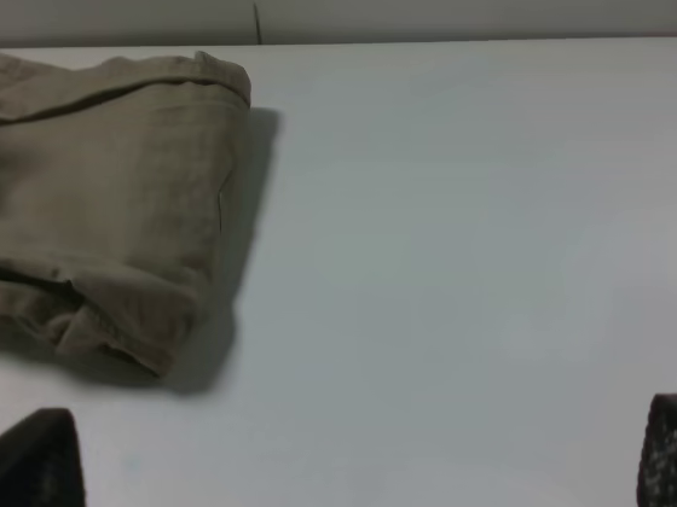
<question>What's the depth to the spot at pixel <429, 380>? Reply in plain English.</question>
<answer>The camera sees the spot at pixel <429, 380> at a depth of 38.8 centimeters.</answer>
<question>What's the depth to the spot at pixel <614, 60>? Reply in plain English.</question>
<answer>The camera sees the spot at pixel <614, 60> at a depth of 63.1 centimeters.</answer>
<question>What's the depth to the spot at pixel <408, 110>? Reply in plain English.</question>
<answer>The camera sees the spot at pixel <408, 110> at a depth of 58.6 centimeters.</answer>
<question>What's the depth to the spot at pixel <410, 41>? Reply in plain English.</question>
<answer>The camera sees the spot at pixel <410, 41> at a depth of 68.0 centimeters.</answer>
